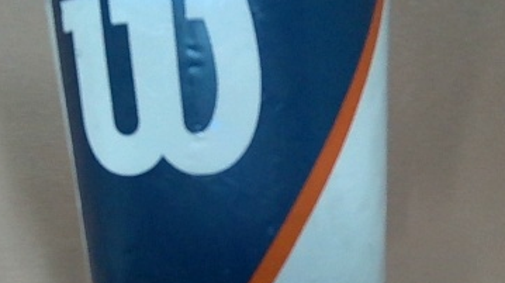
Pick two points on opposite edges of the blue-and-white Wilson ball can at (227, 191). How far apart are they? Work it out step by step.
True size ≈ 5.5 cm
Endpoints: (79, 191), (384, 191)
Size in pixels = 384 - 79 = 305 px
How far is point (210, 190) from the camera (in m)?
0.09
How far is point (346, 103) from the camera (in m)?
0.09
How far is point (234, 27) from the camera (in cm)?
8.2
